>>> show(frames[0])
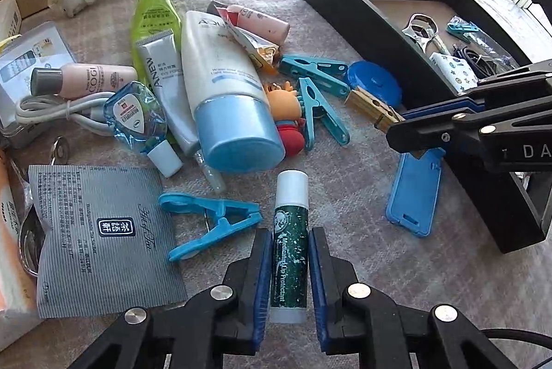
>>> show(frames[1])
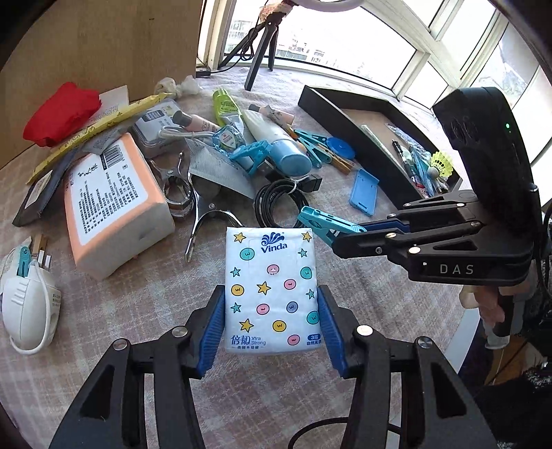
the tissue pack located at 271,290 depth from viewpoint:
0.109 m
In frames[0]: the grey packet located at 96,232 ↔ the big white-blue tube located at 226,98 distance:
0.086 m
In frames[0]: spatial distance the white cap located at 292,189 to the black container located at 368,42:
0.168 m
